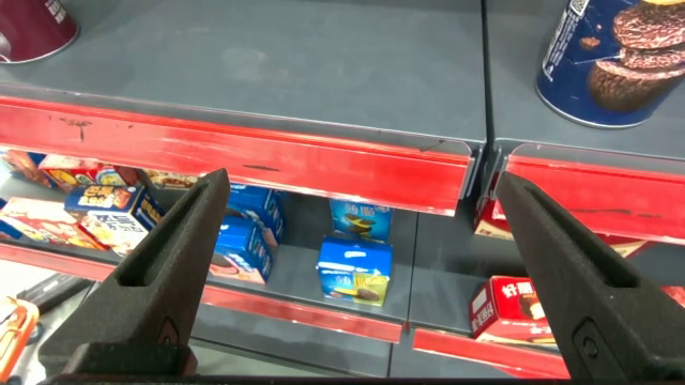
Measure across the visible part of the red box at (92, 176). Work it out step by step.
Physical size ≈ 16.7 cm
Endpoints: (41, 170), (136, 182)
Size in the image = sqrt((136 - 41)^2 + (182 - 170)^2) = 96 px
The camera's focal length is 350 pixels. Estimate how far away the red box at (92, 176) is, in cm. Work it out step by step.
Distance = focal length * physical size / size in the image = 350 * 16.7 / 96 = 60.9 cm
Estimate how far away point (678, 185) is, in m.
0.176
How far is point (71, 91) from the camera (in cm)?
24.5
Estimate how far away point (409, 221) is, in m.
0.616
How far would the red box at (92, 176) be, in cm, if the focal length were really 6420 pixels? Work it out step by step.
Distance = focal length * physical size / size in the image = 6420 * 16.7 / 96 = 1116.8 cm
